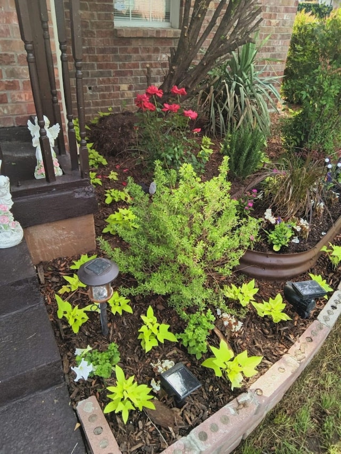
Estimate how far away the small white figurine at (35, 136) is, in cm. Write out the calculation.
Opposite edges: (36, 116), (45, 178)
True size ≈ 37.9 cm
Apparent size = √((45 - 36)² + (178 - 116)²) = 63 px
Focal length ≈ 330 px
Depth = focal length × true size / apparent size = 330 × 37.9 / 63 = 198.5 cm
